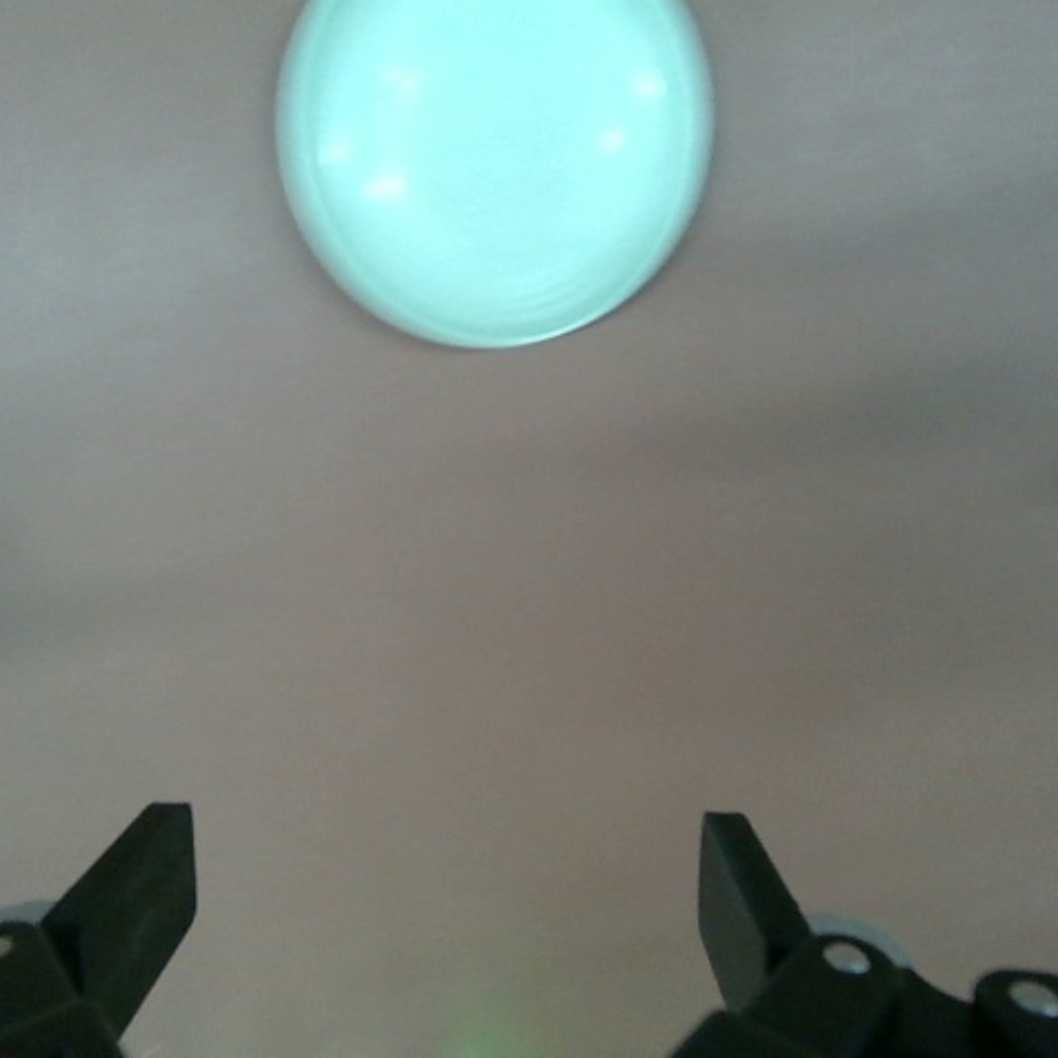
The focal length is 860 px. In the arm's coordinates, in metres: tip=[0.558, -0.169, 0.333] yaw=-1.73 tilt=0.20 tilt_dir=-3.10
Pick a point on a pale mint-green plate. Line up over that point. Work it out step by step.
Pale mint-green plate: at (492, 152)
Going straight down, the gripper lands at: (459, 479)
Offset right in the image ~ 0.021 m
Offset up in the image ~ 0.170 m
Image right, in the arm's axes = (cos(yaw), sin(yaw)) = (cos(-1.73), sin(-1.73)) = (-0.159, -0.987)
Image up, in the arm's axes = (-sin(yaw), cos(yaw)) = (0.987, -0.159)
Move = offset right * image right + offset up * image up = 0.021 * (-0.159, -0.987) + 0.170 * (0.987, -0.159) = (0.164, -0.048) m
Goal = tip + move = (0.558, -0.169) + (0.164, -0.048) = (0.722, -0.217) m
Length of the move = sqrt(0.164**2 + (-0.048)**2) = 0.171 m
Lined up already (within 0.02 m)? 0.171 >= 0.02, so no
